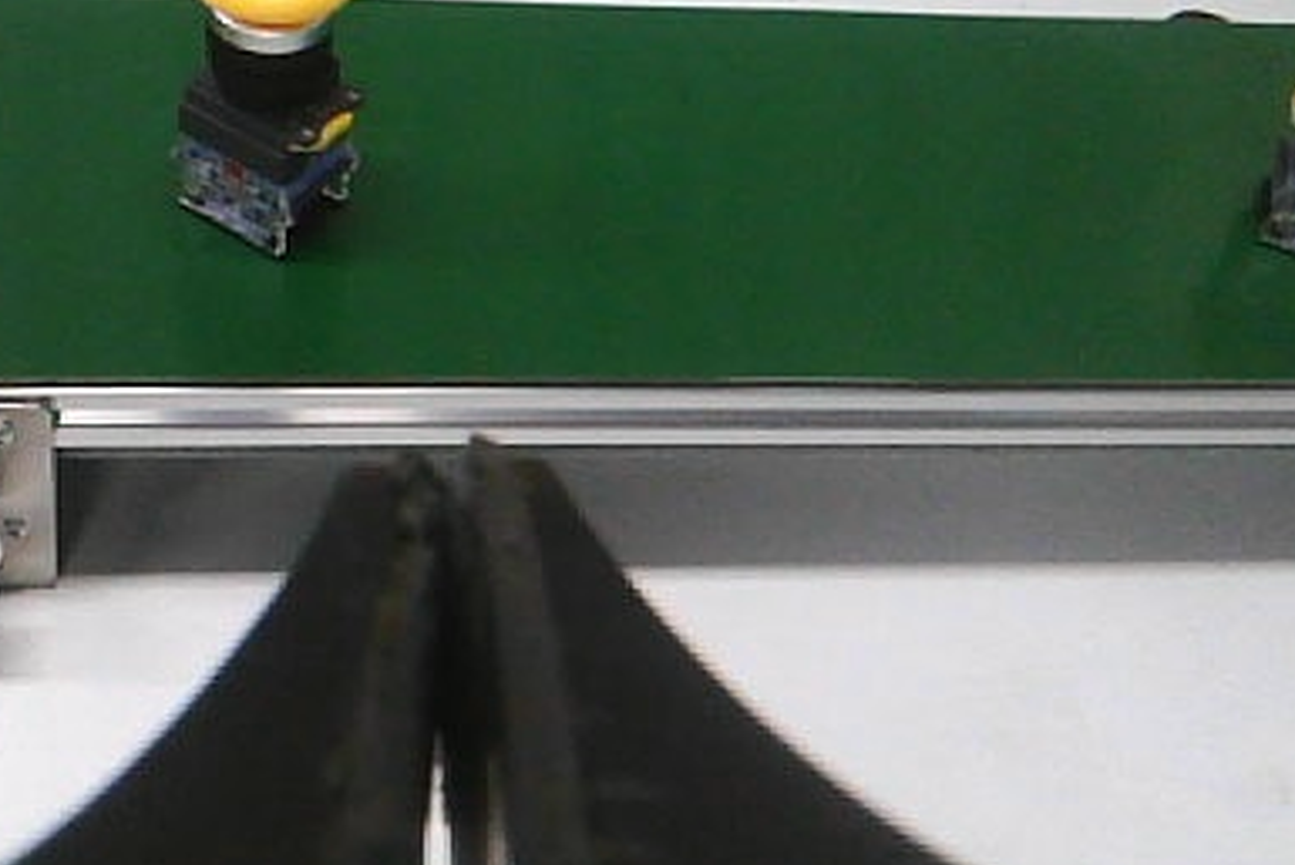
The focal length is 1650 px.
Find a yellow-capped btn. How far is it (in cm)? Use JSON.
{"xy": [267, 156], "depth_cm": 38.2}
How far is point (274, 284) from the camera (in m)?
0.395
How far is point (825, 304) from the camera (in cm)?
40.8
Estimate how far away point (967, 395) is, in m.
0.395
